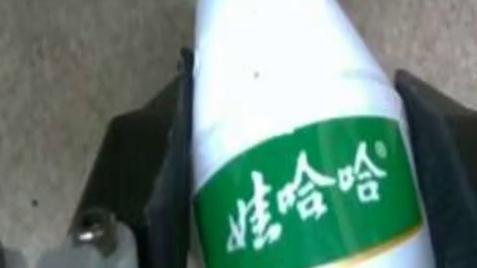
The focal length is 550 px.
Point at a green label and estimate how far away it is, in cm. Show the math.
Position in the image: (319, 196)
Opposite edges: (200, 232), (409, 168)
Size in the image = √((409 − 200)² + (232 − 168)²) = 219 px
True size ≈ 4.0 cm
Distance from the camera = focal length × true size / size in the image = 550 × 4.0 / 219 = 10.0 cm
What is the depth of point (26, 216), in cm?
13.9
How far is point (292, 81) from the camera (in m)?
0.105
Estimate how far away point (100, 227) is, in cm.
8.1
